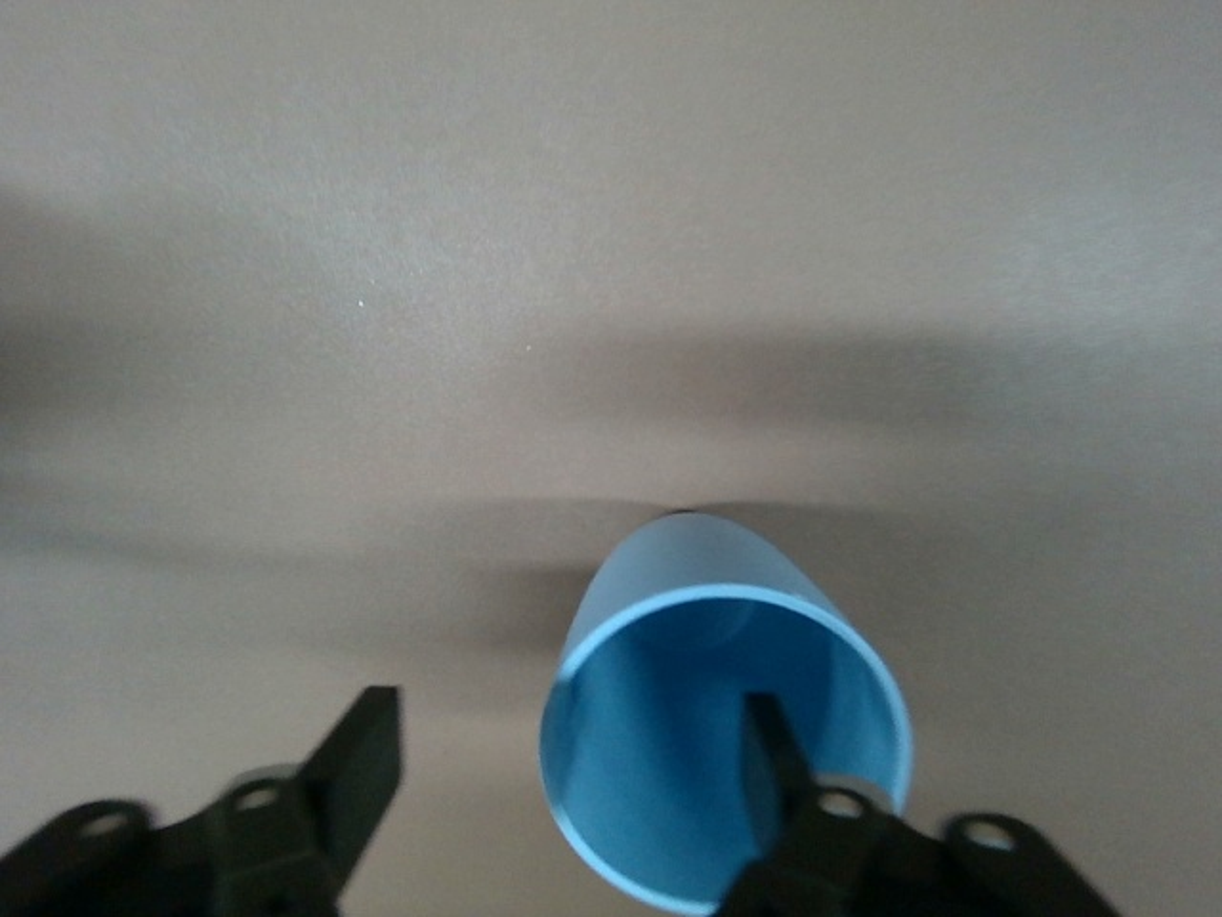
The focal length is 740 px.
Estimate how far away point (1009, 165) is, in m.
0.223
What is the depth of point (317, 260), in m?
0.232
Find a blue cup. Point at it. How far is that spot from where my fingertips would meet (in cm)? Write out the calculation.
Where the fingertips would meet: at (570, 746), depth ≈ 16.4 cm
Blue cup: at (697, 616), depth ≈ 25.2 cm
Ahead = object depth - fingertip depth = 25.2 - 16.4 = 8.8 cm
Right of the fingertips ≈ 3.8 cm
Down from the fingertips ≈ -1.1 cm
Straight-line distance = √(ahead² + right² + down²) = √(8.8² + 3.8² + (-1.1)²) = 9.6 cm
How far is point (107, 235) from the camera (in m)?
0.232
